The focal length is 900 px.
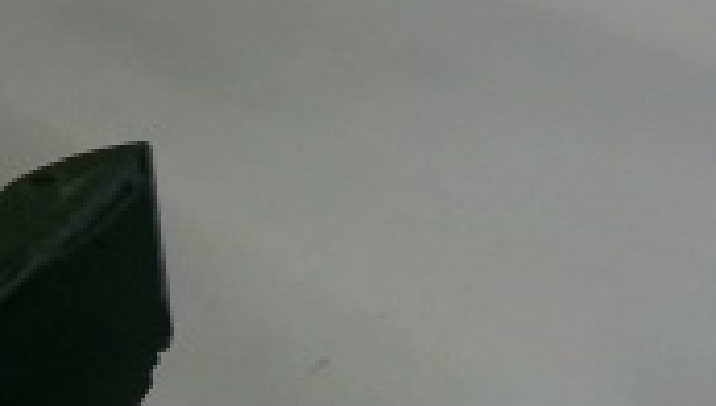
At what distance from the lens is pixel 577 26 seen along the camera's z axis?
12.03 inches

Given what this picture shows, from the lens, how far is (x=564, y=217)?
242 millimetres

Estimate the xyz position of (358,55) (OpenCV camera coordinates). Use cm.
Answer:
(0.1, -5.0, 30.8)

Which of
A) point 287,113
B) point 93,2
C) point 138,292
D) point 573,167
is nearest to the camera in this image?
point 138,292

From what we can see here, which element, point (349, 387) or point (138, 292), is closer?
point (138, 292)

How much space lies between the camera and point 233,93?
11.86 inches

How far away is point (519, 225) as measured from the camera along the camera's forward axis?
0.795 feet

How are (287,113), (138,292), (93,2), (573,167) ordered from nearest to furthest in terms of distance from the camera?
(138,292) → (573,167) → (287,113) → (93,2)

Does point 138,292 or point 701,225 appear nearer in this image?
point 138,292

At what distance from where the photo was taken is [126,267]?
83 mm

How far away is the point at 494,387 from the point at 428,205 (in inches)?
2.45

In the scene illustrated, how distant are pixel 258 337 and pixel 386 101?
9.4cm

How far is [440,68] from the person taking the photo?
298mm

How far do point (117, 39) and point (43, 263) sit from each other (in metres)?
0.277

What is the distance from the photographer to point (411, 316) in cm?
22.7

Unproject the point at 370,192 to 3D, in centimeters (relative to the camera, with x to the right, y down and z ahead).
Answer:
(0.4, -0.3, 26.0)

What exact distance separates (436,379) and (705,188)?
0.312 ft

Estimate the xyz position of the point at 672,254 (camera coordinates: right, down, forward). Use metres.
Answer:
(0.082, 0.014, 0.227)

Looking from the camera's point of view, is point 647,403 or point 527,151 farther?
point 527,151

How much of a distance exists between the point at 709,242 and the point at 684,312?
0.025 m

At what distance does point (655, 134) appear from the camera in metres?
0.261

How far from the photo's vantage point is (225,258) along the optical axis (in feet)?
0.818

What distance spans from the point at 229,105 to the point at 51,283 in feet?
0.751
